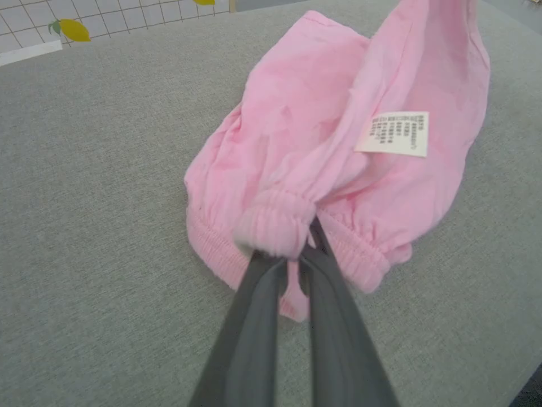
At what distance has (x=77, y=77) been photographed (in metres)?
0.261

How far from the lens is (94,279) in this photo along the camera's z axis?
0.168 metres

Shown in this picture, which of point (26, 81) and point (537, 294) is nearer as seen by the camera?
point (537, 294)

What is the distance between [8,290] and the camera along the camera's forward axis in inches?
6.33

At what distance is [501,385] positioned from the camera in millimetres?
173

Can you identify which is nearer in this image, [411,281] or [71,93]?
[411,281]

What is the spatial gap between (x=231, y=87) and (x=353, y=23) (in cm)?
22.5

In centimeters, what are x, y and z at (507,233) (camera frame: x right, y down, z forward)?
(19.6, 2.5, 21.8)

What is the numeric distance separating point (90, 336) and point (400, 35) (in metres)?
0.262

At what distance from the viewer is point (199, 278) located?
17.4 cm

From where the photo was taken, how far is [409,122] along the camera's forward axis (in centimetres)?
11.3

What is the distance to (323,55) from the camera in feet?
0.882

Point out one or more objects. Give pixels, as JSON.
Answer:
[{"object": "gathered elastic band", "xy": [271, 223]}]

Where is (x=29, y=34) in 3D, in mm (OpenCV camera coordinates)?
(-576, -400, 629)

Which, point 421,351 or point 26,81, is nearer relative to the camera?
point 421,351

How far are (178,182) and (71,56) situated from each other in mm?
212

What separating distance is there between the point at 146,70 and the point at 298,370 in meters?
0.289

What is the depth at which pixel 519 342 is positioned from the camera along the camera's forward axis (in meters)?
0.185
